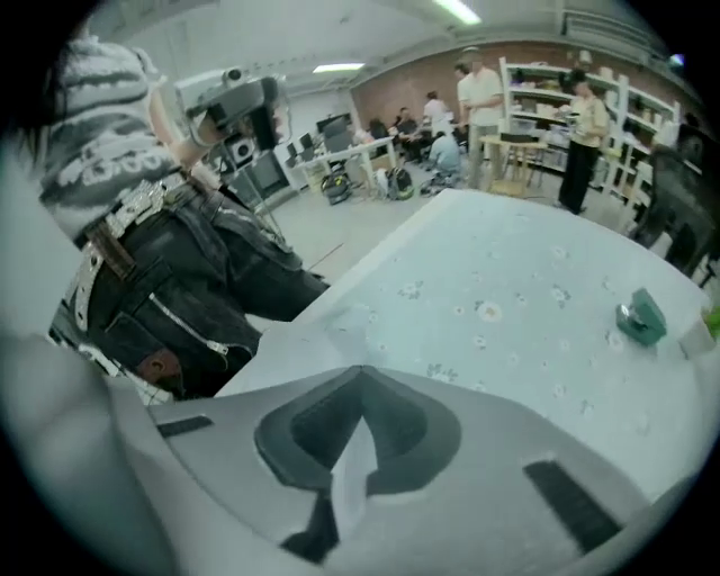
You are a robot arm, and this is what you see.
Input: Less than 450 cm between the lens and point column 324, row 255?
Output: yes
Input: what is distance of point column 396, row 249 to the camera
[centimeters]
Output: ~23.5 cm
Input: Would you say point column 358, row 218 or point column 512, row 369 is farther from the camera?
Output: point column 358, row 218
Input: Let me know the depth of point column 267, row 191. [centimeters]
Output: ~444.1 cm
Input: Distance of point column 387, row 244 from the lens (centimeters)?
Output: ~25.0 cm
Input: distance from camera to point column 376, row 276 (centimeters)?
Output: ~21.1 cm
